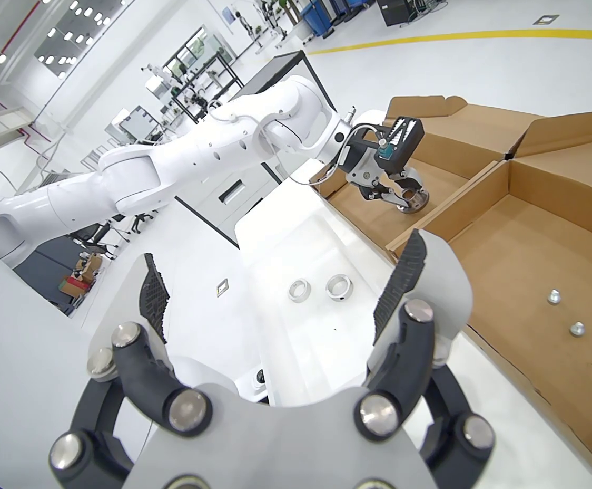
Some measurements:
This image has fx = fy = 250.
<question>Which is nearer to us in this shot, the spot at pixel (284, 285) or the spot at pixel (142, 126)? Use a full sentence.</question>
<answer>Between the spot at pixel (284, 285) and the spot at pixel (142, 126), the one more in the foreground is the spot at pixel (284, 285).</answer>
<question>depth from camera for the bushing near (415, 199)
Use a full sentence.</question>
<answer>Seen from the camera, the bushing near (415, 199) lies at a depth of 45 centimeters.</answer>
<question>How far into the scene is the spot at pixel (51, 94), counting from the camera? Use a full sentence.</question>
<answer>From the lens, the spot at pixel (51, 94) is about 430 centimeters away.</answer>
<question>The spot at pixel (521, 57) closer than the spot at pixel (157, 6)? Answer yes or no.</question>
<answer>yes</answer>
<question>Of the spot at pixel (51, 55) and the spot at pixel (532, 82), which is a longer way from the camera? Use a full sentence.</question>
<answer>When the spot at pixel (51, 55) and the spot at pixel (532, 82) are compared by camera distance, the farther is the spot at pixel (51, 55).</answer>
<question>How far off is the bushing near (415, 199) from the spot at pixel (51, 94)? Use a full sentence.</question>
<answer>distance from the spot at pixel (51, 94) to the bushing near (415, 199) is roughly 681 centimeters</answer>
